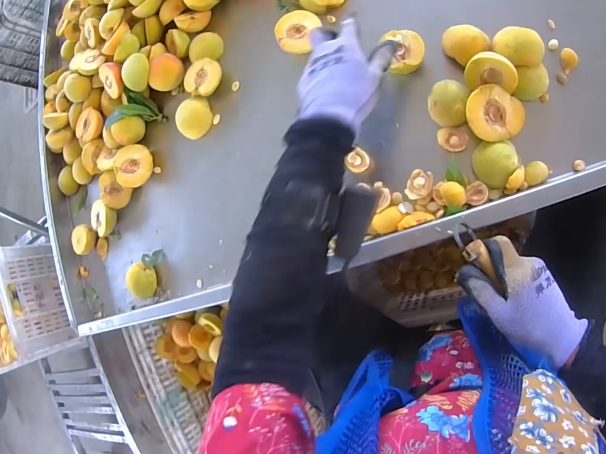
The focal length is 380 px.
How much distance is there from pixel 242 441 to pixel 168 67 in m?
0.532

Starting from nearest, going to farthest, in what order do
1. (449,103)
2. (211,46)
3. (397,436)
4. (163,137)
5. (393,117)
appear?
(397,436)
(449,103)
(393,117)
(211,46)
(163,137)

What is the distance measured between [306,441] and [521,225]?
61.9 cm

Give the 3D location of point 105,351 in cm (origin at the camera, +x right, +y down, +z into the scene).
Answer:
(-68.7, 42.4, 111.8)

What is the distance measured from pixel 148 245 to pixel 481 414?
21.66 inches

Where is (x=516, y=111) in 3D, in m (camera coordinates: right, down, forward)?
(0.241, -0.133, 0.364)

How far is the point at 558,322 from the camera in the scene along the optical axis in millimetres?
282

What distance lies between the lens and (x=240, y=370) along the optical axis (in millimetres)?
306

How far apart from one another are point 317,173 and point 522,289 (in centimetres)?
21.4

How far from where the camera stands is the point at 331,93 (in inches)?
13.33

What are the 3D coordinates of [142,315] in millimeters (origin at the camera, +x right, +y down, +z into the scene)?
(-262, 142, 560)

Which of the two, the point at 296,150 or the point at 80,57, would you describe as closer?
the point at 296,150

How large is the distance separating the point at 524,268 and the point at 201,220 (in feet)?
1.454

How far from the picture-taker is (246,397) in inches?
10.36

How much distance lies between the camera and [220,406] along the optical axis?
0.858 ft

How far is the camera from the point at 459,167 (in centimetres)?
42.1

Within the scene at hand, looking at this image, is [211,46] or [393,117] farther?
[211,46]

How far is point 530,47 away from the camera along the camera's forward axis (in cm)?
34.3

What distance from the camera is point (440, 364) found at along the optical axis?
427 millimetres

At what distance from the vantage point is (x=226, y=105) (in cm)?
53.7

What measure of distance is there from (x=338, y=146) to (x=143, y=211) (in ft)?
1.371

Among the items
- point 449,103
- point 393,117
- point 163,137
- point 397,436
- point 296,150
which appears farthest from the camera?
point 163,137

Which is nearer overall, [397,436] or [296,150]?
[397,436]
